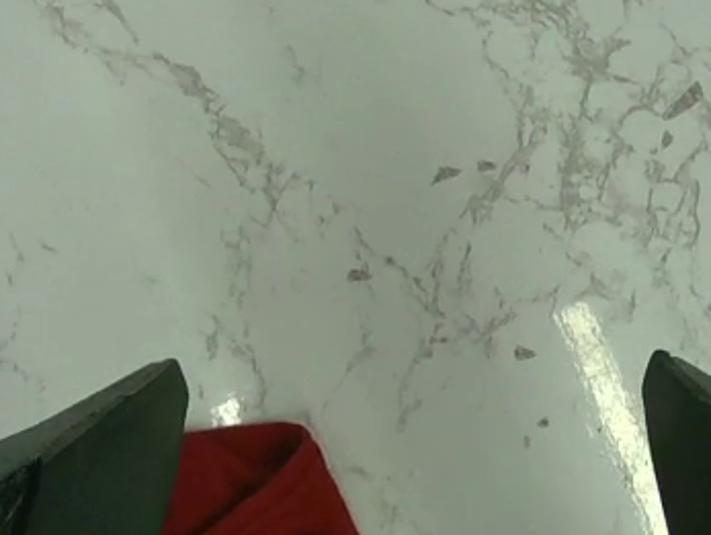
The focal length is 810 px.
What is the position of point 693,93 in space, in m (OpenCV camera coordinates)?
(0.168, -0.087, 0.387)

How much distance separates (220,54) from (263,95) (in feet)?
0.090

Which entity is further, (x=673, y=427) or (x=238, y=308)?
(x=238, y=308)

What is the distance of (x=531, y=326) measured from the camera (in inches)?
14.70

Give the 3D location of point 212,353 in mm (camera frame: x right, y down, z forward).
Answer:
(-64, 39, 366)

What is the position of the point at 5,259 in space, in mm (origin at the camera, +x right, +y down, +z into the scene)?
(-153, -3, 365)

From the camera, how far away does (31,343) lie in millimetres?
363

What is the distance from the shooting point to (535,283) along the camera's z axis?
37.5 cm

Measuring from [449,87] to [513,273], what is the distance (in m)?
0.094

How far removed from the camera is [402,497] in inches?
14.33

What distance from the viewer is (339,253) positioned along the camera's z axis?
37.3 cm

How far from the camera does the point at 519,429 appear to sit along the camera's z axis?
0.369 meters

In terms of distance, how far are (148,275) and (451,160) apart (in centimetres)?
14.8

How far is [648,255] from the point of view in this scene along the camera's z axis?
1.244 ft

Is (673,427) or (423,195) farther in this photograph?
(423,195)

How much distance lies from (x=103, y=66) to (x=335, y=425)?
19.4 centimetres

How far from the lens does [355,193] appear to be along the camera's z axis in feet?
1.231

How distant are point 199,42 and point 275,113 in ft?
0.157

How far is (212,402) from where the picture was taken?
36.4 cm

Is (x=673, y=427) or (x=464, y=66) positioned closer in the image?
(x=673, y=427)
